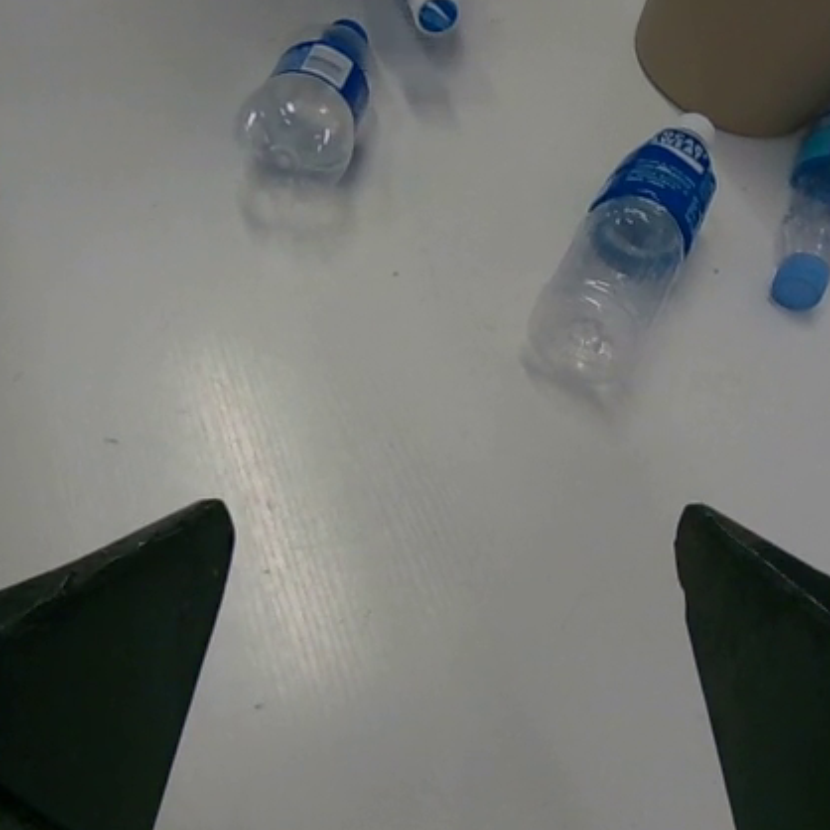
Before the grasp: does the bottle near (606, 292) fit within a 28 millimeters grip aperture? -> no
From this vantage point, how far off is the bottle near (606, 292), in millimeters? Roughly is fine. Digits only. -> 448
